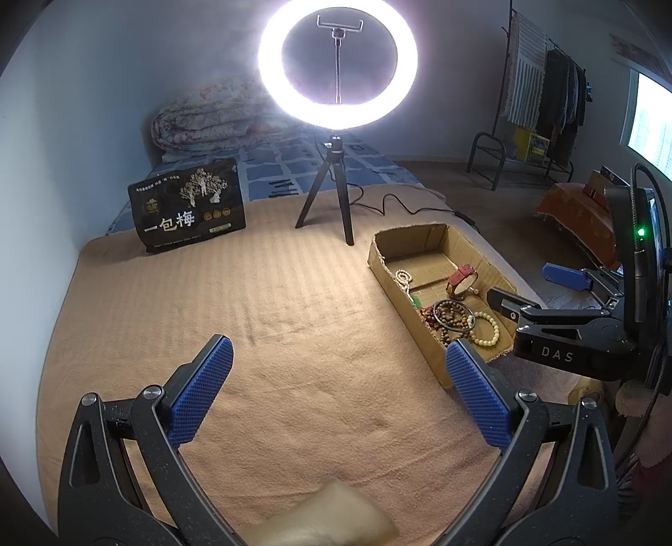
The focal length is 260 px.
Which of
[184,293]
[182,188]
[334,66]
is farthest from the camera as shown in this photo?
[182,188]

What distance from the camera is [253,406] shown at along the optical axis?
259mm

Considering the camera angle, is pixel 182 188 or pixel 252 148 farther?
pixel 252 148

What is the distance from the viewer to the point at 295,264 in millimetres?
448

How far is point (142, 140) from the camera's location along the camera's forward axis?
0.777 m

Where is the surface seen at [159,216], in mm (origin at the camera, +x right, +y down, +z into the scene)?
(-350, -95, 418)

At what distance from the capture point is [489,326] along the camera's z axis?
13.58 inches

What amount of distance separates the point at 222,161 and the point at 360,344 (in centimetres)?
40.9

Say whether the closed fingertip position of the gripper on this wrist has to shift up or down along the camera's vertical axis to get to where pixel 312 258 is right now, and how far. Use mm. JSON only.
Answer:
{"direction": "up", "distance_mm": 47}

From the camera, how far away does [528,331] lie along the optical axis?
0.394ft

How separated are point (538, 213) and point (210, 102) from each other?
1972 millimetres

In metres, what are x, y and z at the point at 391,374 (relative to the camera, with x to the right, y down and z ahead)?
(0.068, 0.138, 0.299)

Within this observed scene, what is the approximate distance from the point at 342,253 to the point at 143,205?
41.1cm

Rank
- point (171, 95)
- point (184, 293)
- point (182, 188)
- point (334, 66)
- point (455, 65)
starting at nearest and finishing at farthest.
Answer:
point (334, 66) → point (184, 293) → point (182, 188) → point (171, 95) → point (455, 65)

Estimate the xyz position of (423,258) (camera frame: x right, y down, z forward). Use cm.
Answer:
(16.1, -1.2, 46.2)

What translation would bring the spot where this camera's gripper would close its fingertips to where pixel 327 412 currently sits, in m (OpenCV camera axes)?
(-0.011, 0.134, 0.132)

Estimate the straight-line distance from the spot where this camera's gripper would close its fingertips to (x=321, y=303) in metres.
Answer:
0.256

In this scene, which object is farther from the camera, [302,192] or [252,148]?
[252,148]

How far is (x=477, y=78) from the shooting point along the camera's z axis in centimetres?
148.6

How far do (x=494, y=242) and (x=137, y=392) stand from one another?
141.6 cm

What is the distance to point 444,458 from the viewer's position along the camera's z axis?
8.44 inches

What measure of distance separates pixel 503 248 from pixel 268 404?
124.8 centimetres

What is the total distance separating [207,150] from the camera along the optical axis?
0.970m

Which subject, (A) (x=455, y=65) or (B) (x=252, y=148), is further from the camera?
(A) (x=455, y=65)

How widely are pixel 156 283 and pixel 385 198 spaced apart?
56.2 cm

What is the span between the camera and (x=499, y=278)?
0.358 m

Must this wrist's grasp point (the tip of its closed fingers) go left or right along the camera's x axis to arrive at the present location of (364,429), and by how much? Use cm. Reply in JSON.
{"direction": "right", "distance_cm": 3.1}
